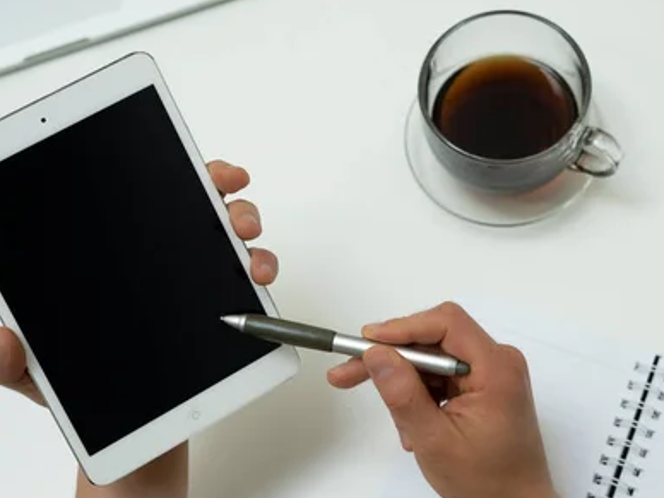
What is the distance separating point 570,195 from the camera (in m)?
0.66

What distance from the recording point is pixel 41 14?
2.49ft

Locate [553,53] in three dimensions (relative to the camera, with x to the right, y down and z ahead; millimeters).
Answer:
(156, -137, 652)

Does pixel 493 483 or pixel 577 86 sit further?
pixel 577 86

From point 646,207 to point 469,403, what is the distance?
22cm

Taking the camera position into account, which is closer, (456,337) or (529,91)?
(456,337)

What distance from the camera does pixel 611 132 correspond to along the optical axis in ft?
2.22

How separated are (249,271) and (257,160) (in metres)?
0.16

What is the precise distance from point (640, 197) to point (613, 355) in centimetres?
12

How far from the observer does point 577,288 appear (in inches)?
25.2

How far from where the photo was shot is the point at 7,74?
2.50ft

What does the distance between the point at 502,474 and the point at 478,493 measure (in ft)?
0.06

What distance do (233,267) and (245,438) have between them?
0.45ft

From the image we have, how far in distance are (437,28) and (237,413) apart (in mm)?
329

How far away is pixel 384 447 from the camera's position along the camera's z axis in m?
0.62

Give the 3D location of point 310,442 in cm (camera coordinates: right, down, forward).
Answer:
(-1, 13, 64)

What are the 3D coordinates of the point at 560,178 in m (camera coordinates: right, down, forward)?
(0.17, -0.05, 0.67)

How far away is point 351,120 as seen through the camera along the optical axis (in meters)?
0.71

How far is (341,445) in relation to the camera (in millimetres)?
631

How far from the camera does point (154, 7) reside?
2.46 ft
